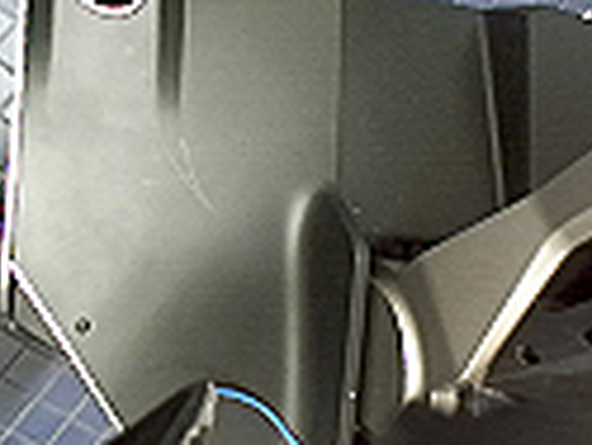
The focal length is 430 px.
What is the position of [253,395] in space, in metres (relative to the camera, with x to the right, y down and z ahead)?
(-0.030, 0.122, 0.295)

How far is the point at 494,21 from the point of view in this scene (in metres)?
0.440

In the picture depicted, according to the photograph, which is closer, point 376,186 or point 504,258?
point 504,258

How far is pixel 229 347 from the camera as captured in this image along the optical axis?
11.52 inches

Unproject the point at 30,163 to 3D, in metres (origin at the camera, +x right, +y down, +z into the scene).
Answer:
(-0.167, -0.037, 0.257)

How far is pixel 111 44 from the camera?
276mm

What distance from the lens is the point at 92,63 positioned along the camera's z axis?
27.2 cm

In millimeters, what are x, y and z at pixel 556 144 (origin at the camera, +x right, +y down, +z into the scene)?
(242, -73, 411)

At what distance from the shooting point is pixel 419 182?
392 millimetres

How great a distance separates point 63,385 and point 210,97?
469 millimetres

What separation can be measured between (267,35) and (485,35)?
25.4 cm

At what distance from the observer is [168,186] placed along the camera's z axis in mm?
287

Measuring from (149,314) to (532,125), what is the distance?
0.370 metres

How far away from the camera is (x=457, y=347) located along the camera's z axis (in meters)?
0.231

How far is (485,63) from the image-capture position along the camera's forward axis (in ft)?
1.448

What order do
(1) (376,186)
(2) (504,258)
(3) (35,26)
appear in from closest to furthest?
1. (2) (504,258)
2. (3) (35,26)
3. (1) (376,186)

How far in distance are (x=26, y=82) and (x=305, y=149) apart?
191 mm

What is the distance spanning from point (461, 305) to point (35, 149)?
27.1 cm

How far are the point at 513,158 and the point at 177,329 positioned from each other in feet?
1.114

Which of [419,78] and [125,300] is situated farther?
[419,78]

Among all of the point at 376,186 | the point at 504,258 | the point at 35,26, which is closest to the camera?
the point at 504,258

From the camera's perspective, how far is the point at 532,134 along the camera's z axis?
1.319ft

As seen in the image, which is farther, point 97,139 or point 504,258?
point 97,139
